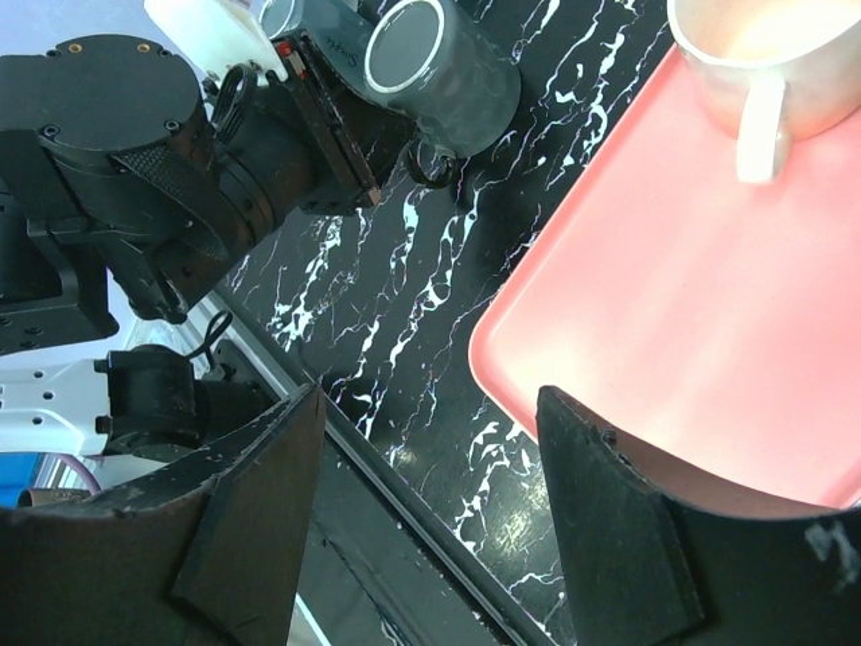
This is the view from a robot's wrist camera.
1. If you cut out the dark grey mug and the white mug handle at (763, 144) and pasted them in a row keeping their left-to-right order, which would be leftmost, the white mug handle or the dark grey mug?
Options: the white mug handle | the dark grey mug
the dark grey mug
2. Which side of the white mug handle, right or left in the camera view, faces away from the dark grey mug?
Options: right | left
right
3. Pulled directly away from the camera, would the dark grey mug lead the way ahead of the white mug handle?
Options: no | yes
yes
